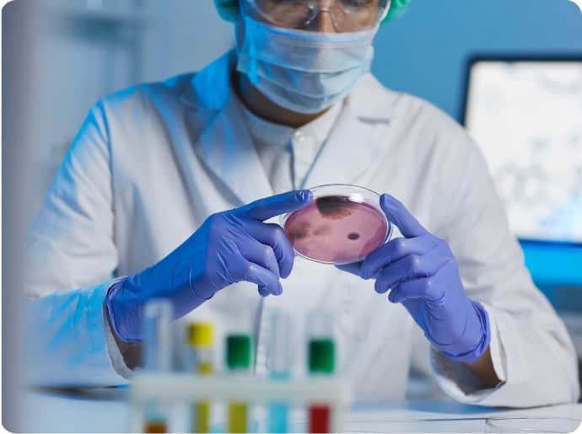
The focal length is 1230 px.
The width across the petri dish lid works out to 8.9 cm.
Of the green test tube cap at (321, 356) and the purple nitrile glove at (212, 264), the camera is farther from the purple nitrile glove.
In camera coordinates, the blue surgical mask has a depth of 125.0 cm.
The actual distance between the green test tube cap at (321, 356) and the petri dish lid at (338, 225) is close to 25.3 cm.
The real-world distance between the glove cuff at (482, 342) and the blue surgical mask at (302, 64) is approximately 33.1 cm.
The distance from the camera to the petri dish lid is 108.6 cm.
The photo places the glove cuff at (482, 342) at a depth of 121.5 cm.
